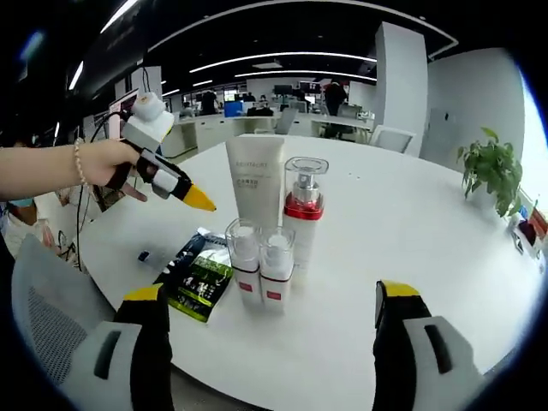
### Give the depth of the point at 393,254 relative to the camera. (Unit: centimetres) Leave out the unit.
26.4

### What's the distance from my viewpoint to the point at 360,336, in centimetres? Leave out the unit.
15.7

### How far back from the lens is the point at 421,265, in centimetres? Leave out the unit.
23.0

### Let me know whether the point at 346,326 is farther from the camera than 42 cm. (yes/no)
no

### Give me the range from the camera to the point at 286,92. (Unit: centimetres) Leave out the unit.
496.1

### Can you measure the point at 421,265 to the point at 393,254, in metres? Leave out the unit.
0.066

